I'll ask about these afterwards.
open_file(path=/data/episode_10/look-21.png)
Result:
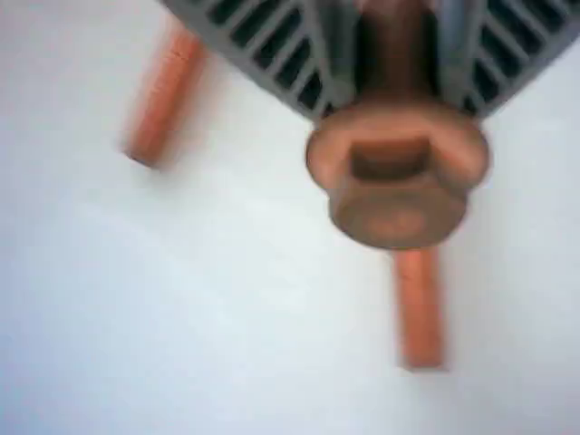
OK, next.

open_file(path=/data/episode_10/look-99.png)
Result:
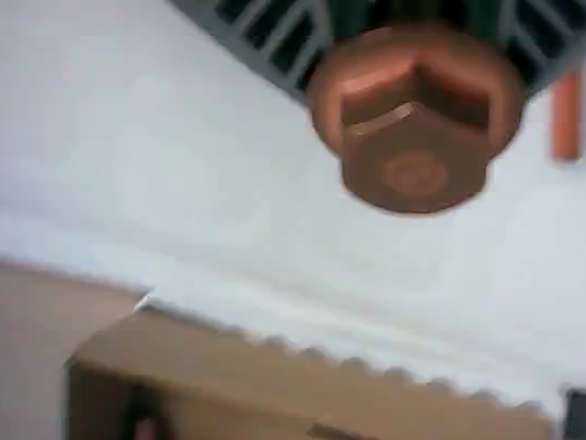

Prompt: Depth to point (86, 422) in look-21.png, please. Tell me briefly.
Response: It's 205 millimetres away.

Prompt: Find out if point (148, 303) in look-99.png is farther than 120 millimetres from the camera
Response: Yes.

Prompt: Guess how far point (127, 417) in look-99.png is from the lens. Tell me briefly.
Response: 287 millimetres or so.

